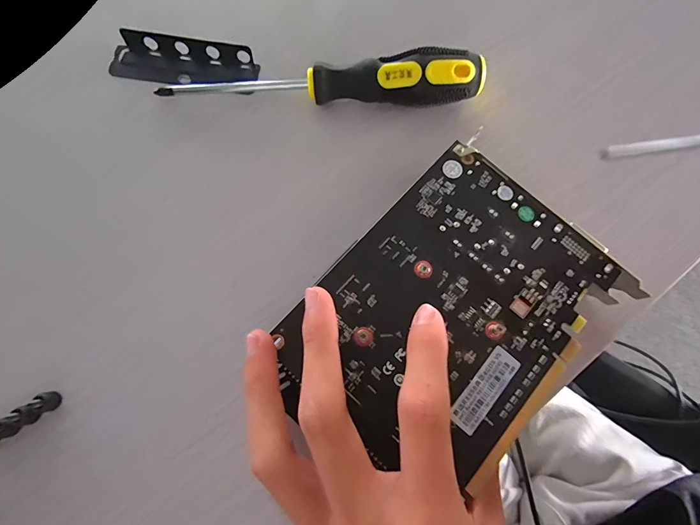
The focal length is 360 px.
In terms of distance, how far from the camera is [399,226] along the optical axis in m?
0.180

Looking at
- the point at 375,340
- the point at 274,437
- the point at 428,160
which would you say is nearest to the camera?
the point at 274,437

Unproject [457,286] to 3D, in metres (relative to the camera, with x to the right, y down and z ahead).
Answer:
(0.051, 0.011, 0.174)

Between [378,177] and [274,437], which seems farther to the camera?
[378,177]

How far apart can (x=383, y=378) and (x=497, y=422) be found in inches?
2.08

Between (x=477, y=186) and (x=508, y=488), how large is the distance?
0.275 meters

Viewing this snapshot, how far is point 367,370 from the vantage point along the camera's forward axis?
162mm

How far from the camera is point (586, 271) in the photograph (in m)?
0.180

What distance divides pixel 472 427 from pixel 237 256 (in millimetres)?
162

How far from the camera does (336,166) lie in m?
0.237

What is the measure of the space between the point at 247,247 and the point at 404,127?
0.128 m

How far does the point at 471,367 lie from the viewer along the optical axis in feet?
0.540

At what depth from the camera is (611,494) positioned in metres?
0.314

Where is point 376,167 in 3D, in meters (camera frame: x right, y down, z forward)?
(0.017, -0.061, 0.232)

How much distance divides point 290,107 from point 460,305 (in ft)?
0.537

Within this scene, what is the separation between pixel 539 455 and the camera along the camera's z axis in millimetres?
339

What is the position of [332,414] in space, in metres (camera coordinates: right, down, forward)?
(-0.006, 0.056, 0.135)

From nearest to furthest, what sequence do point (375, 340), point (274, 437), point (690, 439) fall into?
point (274, 437), point (375, 340), point (690, 439)

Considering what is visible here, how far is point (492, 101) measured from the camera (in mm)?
252

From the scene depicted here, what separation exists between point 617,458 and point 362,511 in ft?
1.038

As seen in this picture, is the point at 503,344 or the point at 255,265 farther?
the point at 255,265

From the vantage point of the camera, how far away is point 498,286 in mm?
175

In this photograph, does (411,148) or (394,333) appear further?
(411,148)
